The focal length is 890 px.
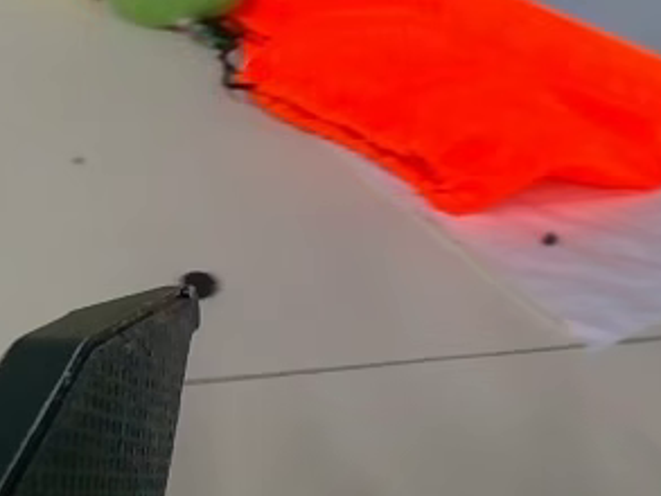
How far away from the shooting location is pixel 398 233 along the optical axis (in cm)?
33.6

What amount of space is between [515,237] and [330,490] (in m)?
0.166

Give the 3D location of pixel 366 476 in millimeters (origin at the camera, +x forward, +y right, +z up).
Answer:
(210, 9, -55)

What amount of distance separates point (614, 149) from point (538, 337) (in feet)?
0.510

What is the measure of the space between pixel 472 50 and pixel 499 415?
23.7cm

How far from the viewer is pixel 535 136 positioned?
38.1 cm

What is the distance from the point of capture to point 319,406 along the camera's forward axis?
235 mm

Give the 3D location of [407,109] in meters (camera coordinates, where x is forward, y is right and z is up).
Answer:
(0.398, 0.035, 0.062)

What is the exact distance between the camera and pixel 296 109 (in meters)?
0.421

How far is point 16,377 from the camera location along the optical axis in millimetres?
74

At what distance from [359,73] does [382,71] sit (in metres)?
0.010

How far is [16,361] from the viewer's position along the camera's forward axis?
76 mm

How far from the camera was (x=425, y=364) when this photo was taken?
0.260 m

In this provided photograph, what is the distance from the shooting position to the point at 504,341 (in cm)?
27.6

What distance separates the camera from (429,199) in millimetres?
362

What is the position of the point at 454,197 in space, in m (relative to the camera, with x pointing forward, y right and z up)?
(0.356, 0.050, 0.020)
